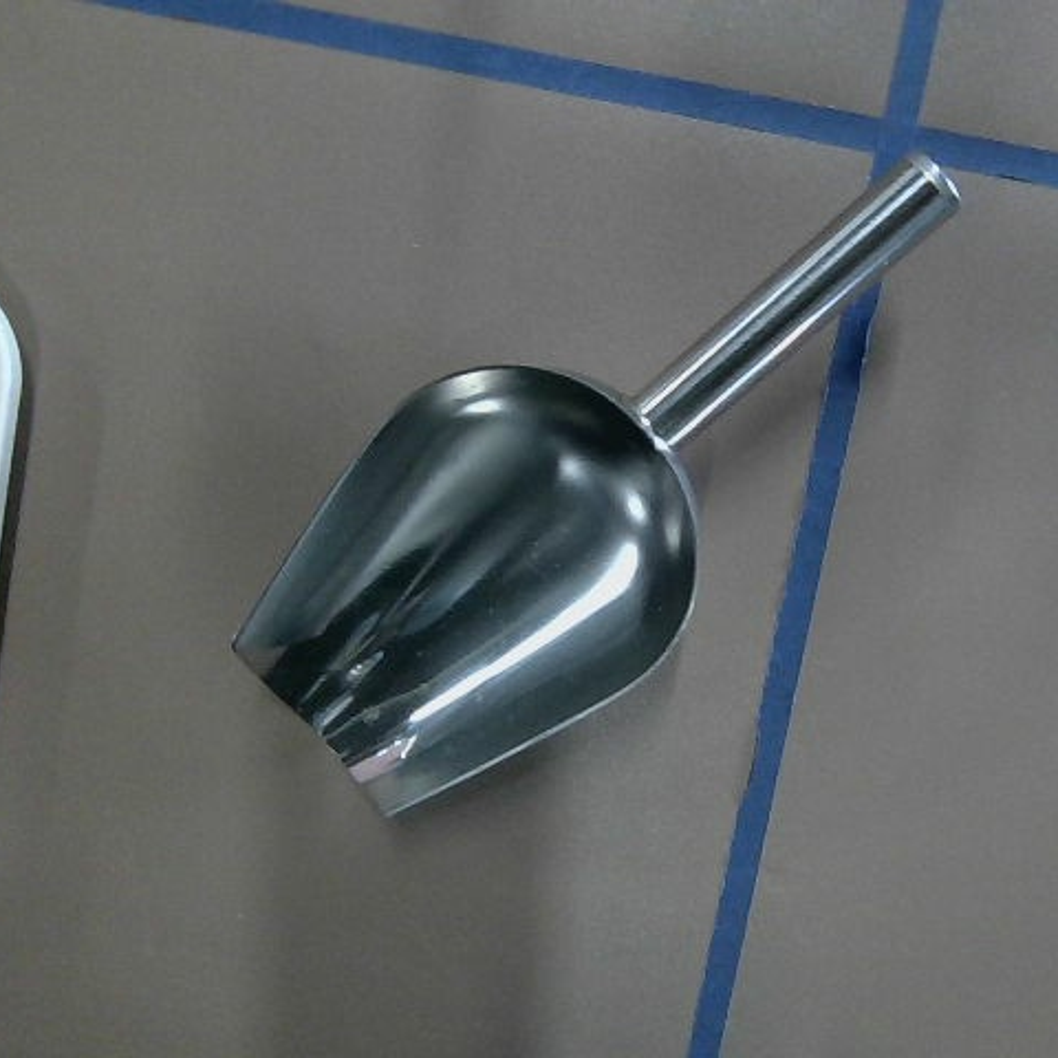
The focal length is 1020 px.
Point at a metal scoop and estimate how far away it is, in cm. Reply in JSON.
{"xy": [492, 571], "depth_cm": 28.2}
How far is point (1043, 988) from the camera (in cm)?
32.2
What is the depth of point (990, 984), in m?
0.32
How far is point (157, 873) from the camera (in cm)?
32.2
